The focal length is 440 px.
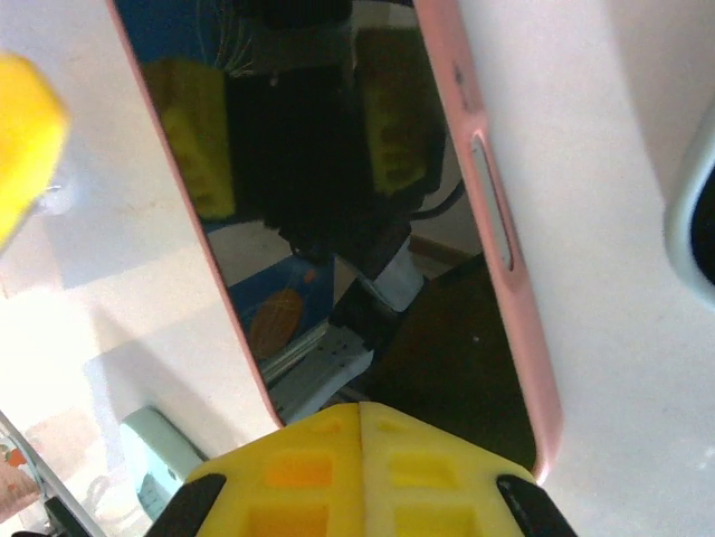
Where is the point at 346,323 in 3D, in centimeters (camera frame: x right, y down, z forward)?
(-0.2, 1.2, 9.6)

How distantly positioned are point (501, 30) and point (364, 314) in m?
0.056

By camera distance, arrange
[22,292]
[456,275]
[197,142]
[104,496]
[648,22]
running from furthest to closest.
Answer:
1. [104,496]
2. [22,292]
3. [197,142]
4. [456,275]
5. [648,22]

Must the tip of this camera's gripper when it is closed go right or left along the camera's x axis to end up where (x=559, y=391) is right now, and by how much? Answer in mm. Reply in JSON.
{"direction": "right", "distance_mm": 35}

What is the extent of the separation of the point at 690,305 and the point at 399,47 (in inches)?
2.27

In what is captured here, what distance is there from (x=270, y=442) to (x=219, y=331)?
2.82 inches

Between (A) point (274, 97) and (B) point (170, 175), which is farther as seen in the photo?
(B) point (170, 175)

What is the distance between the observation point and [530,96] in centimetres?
6.5

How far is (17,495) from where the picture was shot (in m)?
0.423

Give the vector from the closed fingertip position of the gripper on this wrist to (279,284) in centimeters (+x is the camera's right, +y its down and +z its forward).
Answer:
(-1.9, -3.0, 0.9)

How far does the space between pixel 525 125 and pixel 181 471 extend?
17.1 cm

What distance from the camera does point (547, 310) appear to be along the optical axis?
0.242ft

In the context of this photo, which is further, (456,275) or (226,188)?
(226,188)

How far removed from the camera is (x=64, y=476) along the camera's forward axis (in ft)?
1.189

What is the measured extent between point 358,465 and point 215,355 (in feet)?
0.301

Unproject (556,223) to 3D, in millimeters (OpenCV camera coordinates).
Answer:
(32, -7, 68)

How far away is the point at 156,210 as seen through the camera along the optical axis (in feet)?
0.452

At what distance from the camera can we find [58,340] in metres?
0.248

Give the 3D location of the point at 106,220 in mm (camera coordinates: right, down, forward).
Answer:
(-92, -18, 161)

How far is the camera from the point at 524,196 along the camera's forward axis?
2.75 inches

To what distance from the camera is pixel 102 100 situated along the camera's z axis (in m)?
0.136

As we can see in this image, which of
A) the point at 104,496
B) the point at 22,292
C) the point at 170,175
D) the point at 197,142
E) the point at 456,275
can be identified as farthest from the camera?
the point at 104,496

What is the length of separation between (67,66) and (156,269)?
71mm

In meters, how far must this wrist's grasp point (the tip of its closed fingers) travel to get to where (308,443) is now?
0.023

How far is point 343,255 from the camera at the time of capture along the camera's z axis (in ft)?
0.298

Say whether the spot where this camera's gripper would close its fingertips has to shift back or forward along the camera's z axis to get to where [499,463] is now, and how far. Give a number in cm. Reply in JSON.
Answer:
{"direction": "back", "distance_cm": 2.7}
